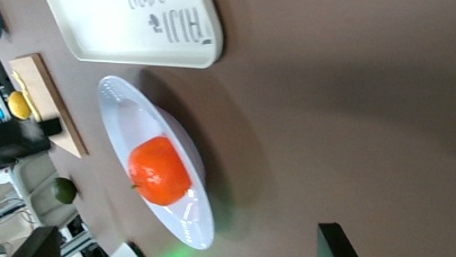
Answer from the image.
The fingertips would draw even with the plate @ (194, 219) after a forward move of 30.6 cm.
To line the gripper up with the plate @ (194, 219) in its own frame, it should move 1.4 cm left and 14.0 cm down.
